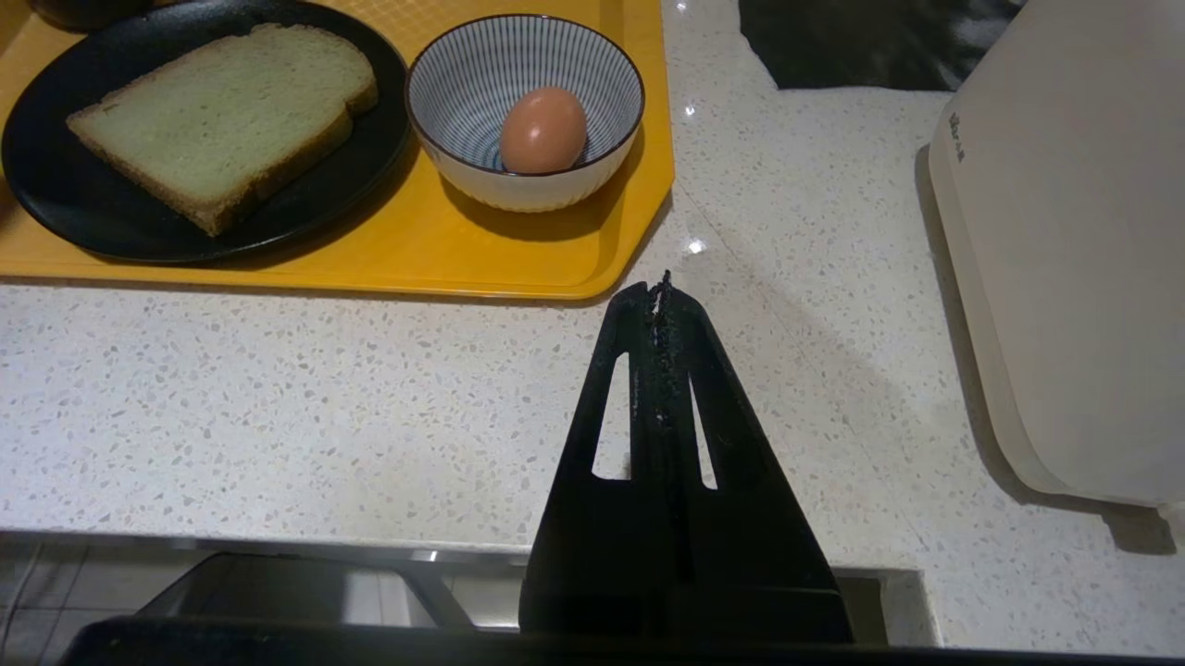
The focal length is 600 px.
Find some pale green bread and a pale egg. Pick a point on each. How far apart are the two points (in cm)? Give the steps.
Pale green bread: at (228, 117), depth ≈ 31.0 cm
Pale egg: at (543, 129), depth ≈ 29.4 cm
Offset in the image plane ≈ 16.8 cm
Depth offset = 31.0 - 29.4 = 1.6 cm
Distance = sqrt(offset in the image plane^2 + depth offset^2) = sqrt(16.8^2 + 1.6^2) = 16.9 cm
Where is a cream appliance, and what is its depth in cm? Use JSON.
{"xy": [1075, 277], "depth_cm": 22.5}
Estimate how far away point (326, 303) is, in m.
0.29
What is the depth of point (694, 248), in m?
0.32
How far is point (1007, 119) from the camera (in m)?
0.27
